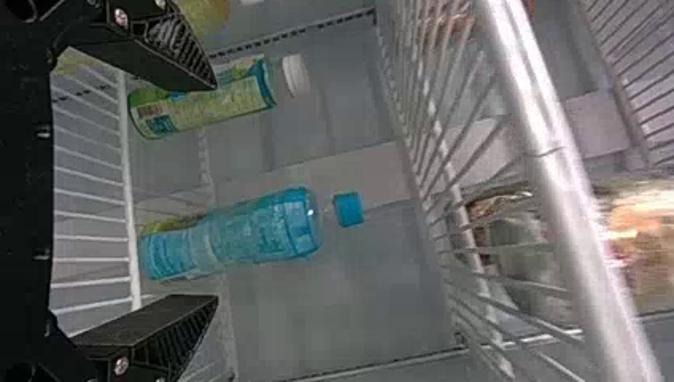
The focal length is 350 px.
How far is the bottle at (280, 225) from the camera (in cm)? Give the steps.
True size ≈ 19.8 cm
Edge pixels: (139, 251), (361, 211)
Apparent size = √((361 - 139)² + (251 - 211)²) = 226 px
Distance = focal length · true size / apparent size = 350 · 19.8 / 226 = 30.7 cm
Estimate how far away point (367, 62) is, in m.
0.51
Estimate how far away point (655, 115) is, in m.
0.40
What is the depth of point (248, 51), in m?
0.51
